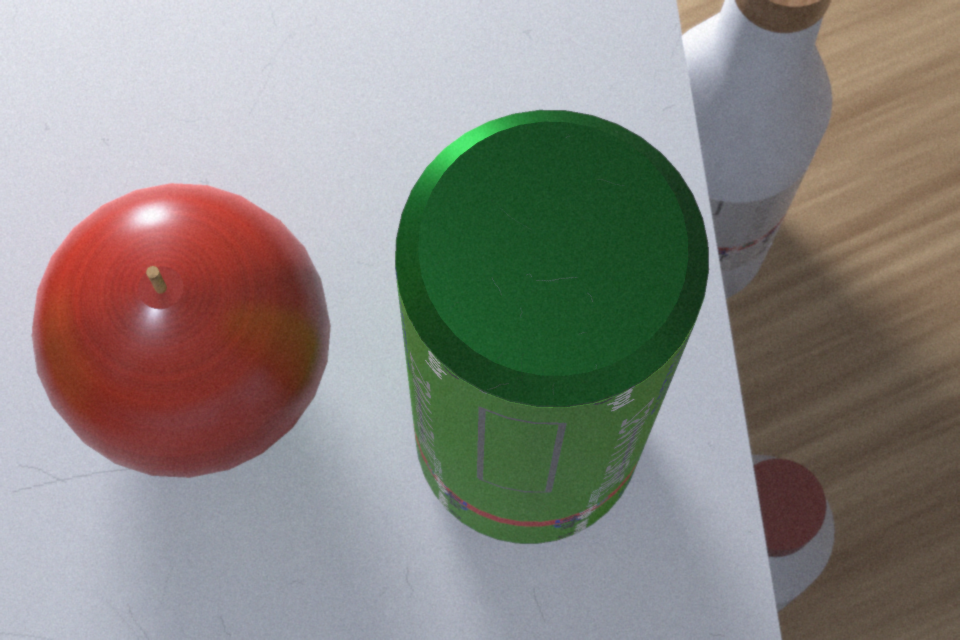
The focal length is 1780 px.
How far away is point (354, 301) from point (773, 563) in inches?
8.46

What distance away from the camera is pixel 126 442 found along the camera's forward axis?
37.8 cm

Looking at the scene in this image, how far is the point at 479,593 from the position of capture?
1.353ft

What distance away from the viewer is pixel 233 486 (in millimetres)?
420

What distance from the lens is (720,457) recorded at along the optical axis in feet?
1.39

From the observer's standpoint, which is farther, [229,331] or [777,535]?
[777,535]

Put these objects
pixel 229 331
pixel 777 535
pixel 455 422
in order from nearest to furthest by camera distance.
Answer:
pixel 455 422, pixel 229 331, pixel 777 535

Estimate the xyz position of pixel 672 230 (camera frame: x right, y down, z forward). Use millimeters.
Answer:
(32, -15, 297)

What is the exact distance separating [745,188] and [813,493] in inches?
4.21

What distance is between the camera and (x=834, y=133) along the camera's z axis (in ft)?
2.46

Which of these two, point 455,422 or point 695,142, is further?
point 695,142

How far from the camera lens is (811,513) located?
22.44 inches

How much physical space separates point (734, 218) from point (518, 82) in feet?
0.65

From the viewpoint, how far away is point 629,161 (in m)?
0.30

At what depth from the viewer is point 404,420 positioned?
0.42 meters

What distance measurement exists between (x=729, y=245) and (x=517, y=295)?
14.80 inches

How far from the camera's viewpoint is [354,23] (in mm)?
456

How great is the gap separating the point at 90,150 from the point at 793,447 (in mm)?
357

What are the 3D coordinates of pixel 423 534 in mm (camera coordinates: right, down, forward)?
(-13, 50, 416)

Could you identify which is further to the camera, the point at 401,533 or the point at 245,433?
the point at 401,533

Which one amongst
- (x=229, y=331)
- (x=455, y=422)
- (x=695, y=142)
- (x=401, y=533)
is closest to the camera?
(x=455, y=422)

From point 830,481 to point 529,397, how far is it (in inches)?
17.17

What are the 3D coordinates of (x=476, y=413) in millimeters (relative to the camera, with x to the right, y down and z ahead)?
(-1, 16, 309)
